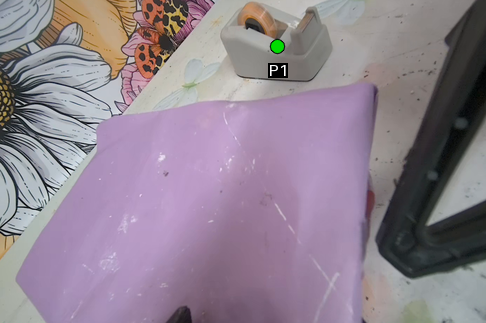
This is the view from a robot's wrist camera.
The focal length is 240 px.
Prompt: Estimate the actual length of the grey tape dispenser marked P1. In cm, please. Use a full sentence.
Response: Taking its longest dimension, the grey tape dispenser marked P1 measures about 12 centimeters.

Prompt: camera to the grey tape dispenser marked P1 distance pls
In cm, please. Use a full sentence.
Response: The distance from the camera to the grey tape dispenser marked P1 is 24 centimeters.

